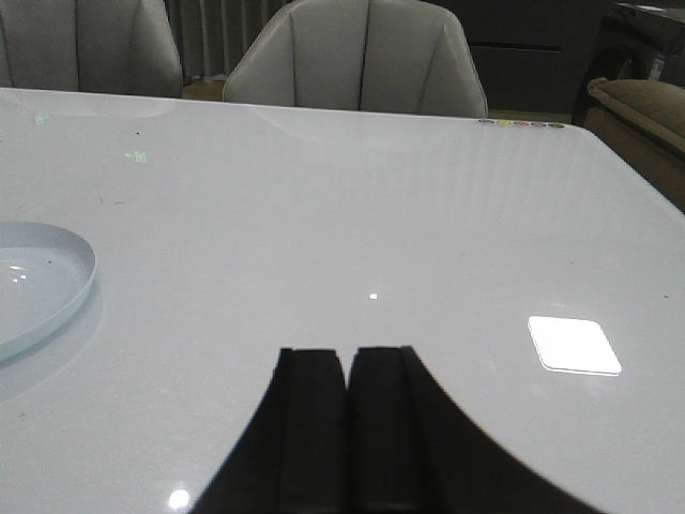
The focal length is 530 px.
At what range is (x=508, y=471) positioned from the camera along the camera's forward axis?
76mm

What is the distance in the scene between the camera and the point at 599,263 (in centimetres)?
49.8

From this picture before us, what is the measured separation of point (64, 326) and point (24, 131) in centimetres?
44.8

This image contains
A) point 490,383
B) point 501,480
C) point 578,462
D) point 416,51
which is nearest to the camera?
point 501,480

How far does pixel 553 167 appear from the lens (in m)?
0.71

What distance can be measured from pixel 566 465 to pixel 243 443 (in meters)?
0.28

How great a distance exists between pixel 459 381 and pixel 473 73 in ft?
2.46

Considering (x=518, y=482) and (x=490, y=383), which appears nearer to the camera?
(x=518, y=482)

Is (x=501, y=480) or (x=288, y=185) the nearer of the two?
(x=501, y=480)

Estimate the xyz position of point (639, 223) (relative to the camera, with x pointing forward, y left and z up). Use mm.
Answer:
(579, -327, 23)

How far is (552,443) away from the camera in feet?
1.03

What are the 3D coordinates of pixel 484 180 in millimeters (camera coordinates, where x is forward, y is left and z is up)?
(658, -181, 80)

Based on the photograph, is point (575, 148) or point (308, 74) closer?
point (575, 148)

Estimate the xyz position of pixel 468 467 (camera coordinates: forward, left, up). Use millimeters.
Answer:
(76, -18, -32)

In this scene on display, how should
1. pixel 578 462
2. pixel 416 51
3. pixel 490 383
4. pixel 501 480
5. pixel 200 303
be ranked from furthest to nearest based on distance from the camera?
pixel 416 51 → pixel 200 303 → pixel 490 383 → pixel 578 462 → pixel 501 480

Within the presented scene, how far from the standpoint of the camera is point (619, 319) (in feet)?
1.39

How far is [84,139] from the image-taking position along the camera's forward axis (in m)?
0.70

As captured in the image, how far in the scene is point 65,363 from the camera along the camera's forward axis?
34.5 centimetres

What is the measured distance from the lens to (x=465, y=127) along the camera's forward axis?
0.83 metres

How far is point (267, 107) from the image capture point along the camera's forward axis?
865 millimetres

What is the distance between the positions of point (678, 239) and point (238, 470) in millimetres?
601

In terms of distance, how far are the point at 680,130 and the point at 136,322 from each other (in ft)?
4.36

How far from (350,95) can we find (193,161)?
0.49 metres
